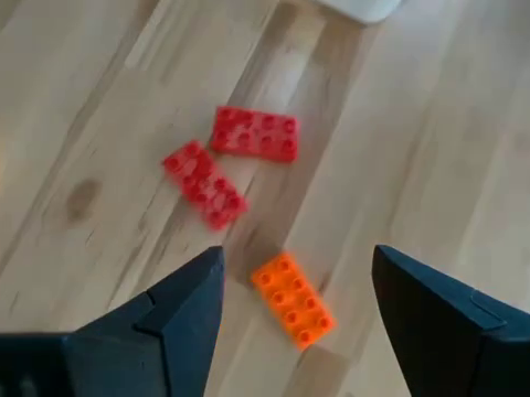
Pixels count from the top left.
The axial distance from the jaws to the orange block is twelve centimetres.
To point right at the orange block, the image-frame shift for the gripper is down.
